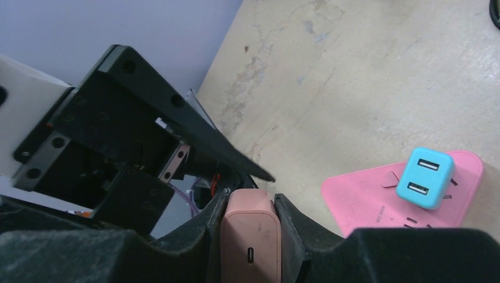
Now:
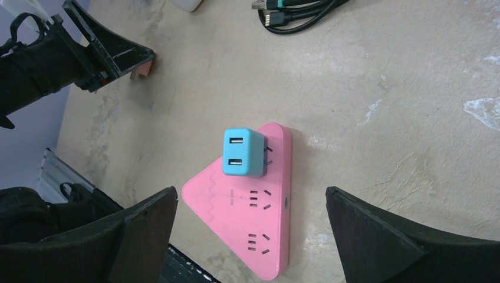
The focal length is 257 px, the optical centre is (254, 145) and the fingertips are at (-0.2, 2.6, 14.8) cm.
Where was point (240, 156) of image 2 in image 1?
[427, 184]
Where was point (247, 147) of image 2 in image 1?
[443, 178]
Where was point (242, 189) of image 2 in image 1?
[397, 211]
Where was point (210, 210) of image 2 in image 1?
[348, 216]
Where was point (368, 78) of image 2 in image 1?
out of view
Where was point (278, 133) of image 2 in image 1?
[474, 168]
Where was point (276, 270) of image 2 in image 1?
out of view
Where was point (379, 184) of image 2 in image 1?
out of view
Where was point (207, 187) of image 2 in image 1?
[354, 191]
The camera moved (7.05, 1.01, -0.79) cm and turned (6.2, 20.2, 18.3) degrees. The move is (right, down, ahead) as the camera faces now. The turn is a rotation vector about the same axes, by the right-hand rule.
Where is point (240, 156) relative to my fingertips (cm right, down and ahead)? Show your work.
Match in image 1: (427, 184)
Lens distortion: small
With the camera's turn undone = (427, 184) rotated by (-6.2, -20.2, -18.3) degrees = (326, 169)
Parallax in x = 326 - 240 = 86 px
Pixels from centre = 326 - 254 = 72 px
Depth = (focal length * move right - pixels from centre * move ahead) / parallax = (257 * 7.05 - 72 * (-0.79)) / 86 = (1811.85 - (-56.88)) / 86 = 1868.73 / 86 = 21.7 cm
Right of the camera = (x - centre x) * depth / focal length = (240 - 254) * 21.7 / 257 = -1.2 cm
Down from the camera = (y - centre y) * depth / focal length = (156 - 145) * 21.7 / 257 = 0.9 cm
Offset = (right, down, depth) - fingertips = (-1.2, 0.9, 21.7) - (-0.2, 2.6, 14.8) = (-1.0, -1.7, 6.9) cm
If I closed now, would that point be between the fingertips? no
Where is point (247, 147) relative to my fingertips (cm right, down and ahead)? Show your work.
Match in image 1: (443, 178)
Lens distortion: small
With the camera's turn undone = (443, 178) rotated by (-6.2, -20.2, -18.3) degrees = (335, 160)
Parallax in x = 335 - 247 = 88 px
Pixels from centre = 335 - 254 = 81 px
Depth = (focal length * move right - pixels from centre * move ahead) / parallax = (257 * 7.05 - 81 * (-0.79)) / 88 = (1811.85 - (-63.99)) / 88 = 1875.84 / 88 = 21.3 cm
Right of the camera = (x - centre x) * depth / focal length = (247 - 254) * 21.3 / 257 = -0.6 cm
Down from the camera = (y - centre y) * depth / focal length = (147 - 145) * 21.3 / 257 = 0.2 cm
Offset = (right, down, depth) - fingertips = (-0.6, 0.2, 21.3) - (-0.2, 2.6, 14.8) = (-0.4, -2.4, 6.5) cm
If I closed now, would that point be between the fingertips? no
